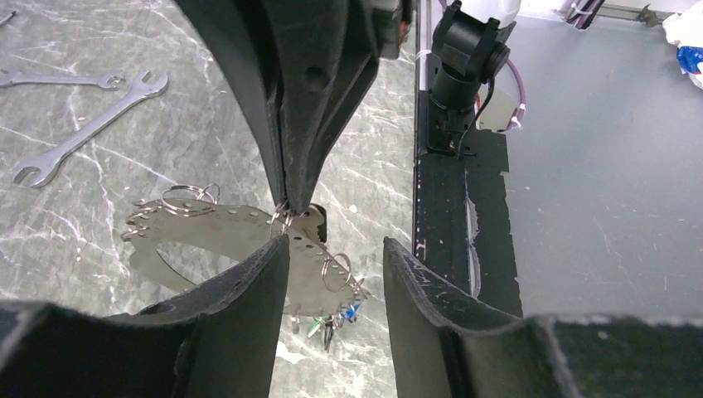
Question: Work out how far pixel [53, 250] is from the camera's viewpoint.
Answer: 383 mm.

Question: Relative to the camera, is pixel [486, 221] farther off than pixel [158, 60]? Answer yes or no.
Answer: No.

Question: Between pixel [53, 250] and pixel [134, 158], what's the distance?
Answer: 135 mm.

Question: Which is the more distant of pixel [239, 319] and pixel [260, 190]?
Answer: Pixel [260, 190].

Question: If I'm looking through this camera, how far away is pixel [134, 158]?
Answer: 449 mm.

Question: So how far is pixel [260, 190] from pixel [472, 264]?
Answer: 265 mm.

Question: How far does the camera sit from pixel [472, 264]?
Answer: 406 mm.

